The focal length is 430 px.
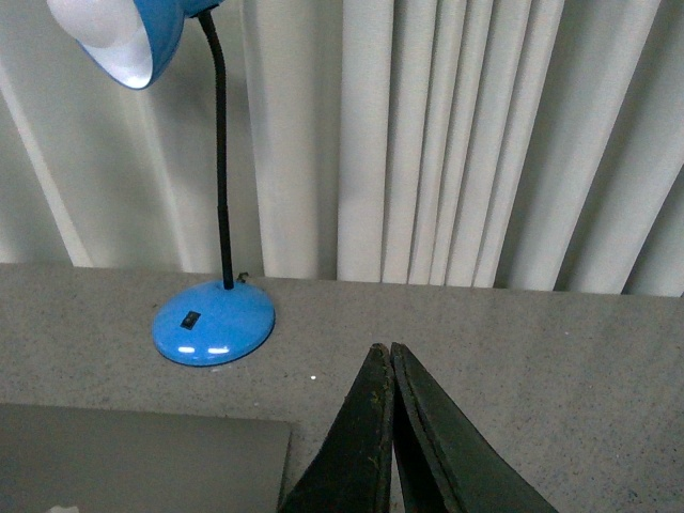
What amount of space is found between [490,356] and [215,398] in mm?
290

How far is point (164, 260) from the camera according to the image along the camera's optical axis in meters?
0.625

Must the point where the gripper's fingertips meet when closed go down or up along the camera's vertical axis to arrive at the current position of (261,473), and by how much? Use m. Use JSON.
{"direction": "down", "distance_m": 0.147}

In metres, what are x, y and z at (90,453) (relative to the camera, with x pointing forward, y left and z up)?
(0.349, 0.209, -0.159)

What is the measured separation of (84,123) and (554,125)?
0.540 metres

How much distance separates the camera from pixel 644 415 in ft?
1.307

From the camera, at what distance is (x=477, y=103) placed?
435mm

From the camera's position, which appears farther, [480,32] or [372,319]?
[372,319]

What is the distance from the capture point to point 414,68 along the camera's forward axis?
411 mm

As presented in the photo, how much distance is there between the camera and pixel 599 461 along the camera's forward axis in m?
0.358

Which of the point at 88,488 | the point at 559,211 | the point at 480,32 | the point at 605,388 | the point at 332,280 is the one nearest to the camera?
the point at 88,488

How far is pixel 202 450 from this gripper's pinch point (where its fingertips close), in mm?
312

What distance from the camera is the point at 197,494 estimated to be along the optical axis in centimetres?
32.3

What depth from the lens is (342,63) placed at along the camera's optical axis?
0.431 metres

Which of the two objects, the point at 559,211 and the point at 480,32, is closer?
the point at 480,32

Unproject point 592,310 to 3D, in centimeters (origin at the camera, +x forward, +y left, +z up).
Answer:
(53.4, -31.6, -6.2)

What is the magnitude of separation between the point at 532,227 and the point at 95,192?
1.850 ft

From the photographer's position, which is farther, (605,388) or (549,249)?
(549,249)

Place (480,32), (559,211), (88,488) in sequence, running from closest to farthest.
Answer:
(88,488) → (480,32) → (559,211)

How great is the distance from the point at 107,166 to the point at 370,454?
58.1 centimetres

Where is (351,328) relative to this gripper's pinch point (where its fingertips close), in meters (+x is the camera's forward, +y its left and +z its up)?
(0.399, -0.002, -0.056)

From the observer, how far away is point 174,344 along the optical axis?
0.450 metres

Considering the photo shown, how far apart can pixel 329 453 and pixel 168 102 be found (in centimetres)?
48.8

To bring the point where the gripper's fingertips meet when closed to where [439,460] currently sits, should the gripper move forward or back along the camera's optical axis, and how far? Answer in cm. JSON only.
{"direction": "back", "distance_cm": 3.4}

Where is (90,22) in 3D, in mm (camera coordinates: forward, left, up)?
(285, 171, 162)

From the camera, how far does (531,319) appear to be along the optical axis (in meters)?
0.518

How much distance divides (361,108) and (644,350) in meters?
0.412
